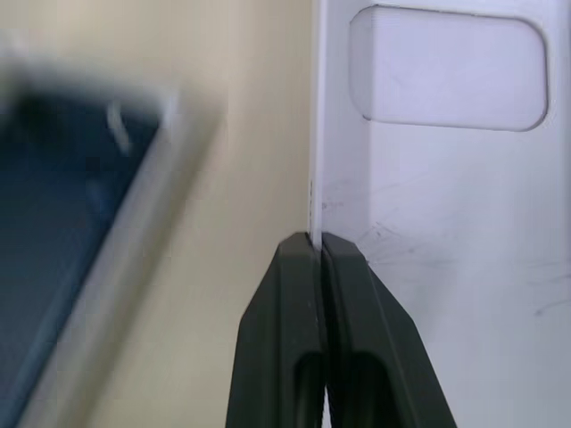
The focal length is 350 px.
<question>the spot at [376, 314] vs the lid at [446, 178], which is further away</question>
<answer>My answer is the lid at [446, 178].</answer>
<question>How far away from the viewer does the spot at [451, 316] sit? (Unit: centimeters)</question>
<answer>That's 10.5 cm.</answer>
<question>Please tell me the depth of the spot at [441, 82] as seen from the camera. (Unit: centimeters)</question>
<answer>That's 11.6 cm.</answer>
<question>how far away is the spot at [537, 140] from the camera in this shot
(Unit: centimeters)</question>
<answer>It's roughly 11.6 cm from the lens.</answer>
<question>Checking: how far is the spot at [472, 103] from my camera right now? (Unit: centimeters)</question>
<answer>Depth: 11.7 cm.</answer>
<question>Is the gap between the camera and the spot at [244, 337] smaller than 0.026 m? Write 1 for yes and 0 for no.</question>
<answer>0</answer>
